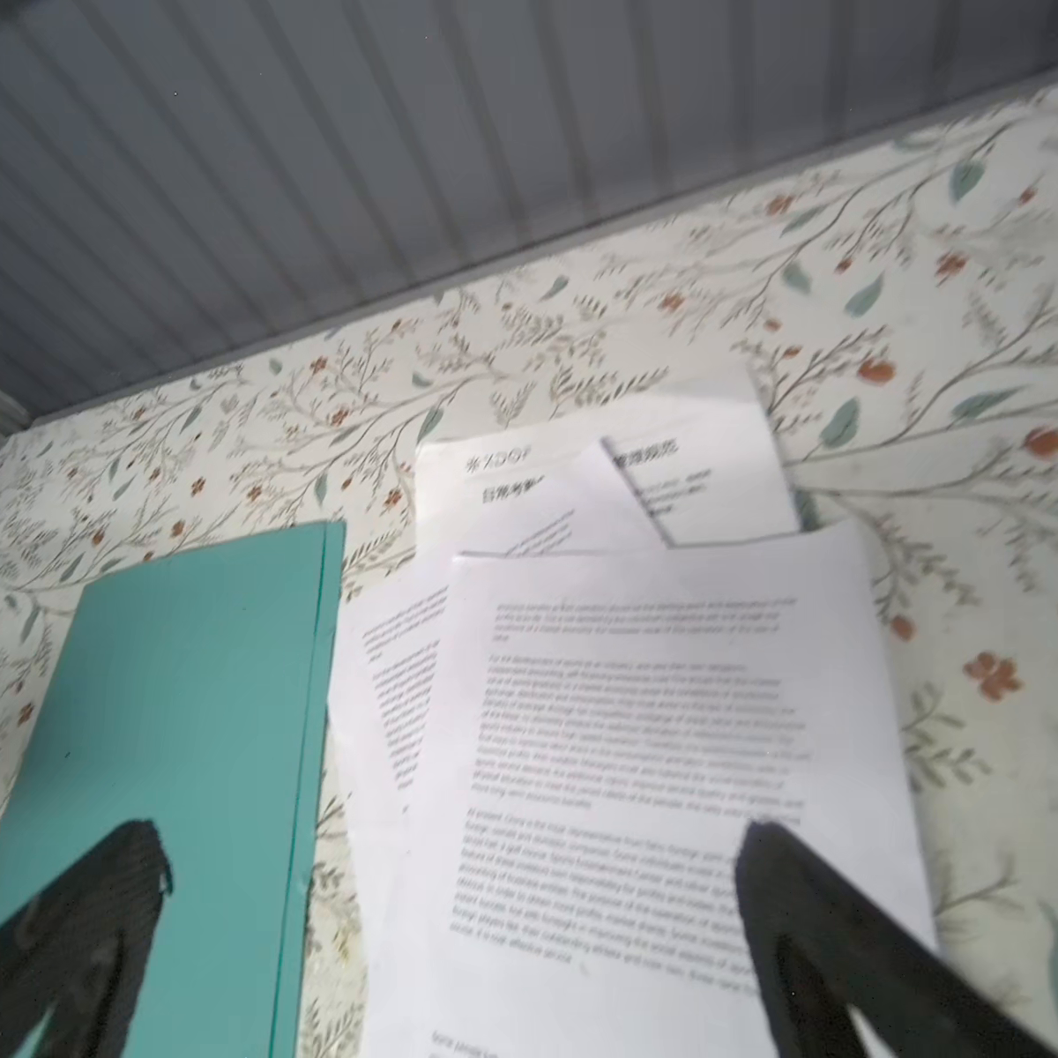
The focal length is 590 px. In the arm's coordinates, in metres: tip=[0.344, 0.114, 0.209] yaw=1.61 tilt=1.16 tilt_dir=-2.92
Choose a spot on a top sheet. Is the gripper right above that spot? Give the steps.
Top sheet: pixel (626, 715)
Going straight down, the gripper lands at: (637, 943)
Gap right in the picture ≈ 0.011 m
Gap up in the picture ≈ 0.082 m
Picture right, in the arm's axes = (cos(yaw), sin(yaw)) = (cos(1.61), sin(1.61)) = (-0.039, 0.999)
Picture up, in the arm's axes = (-sin(yaw), cos(yaw)) = (-0.999, -0.039)
Move = gap right · picture right + gap up · picture up = 0.011 · (-0.039, 0.999) + 0.082 · (-0.999, -0.039) = (-0.082, 0.008) m
Goal = tip + move = (0.344, 0.114) + (-0.082, 0.008) = (0.262, 0.122) m
Distance to move = √((-0.082)² + 0.008²) = 0.082 m
Lined up (within 0.02 m)? 0.082 ≥ 0.02, so no
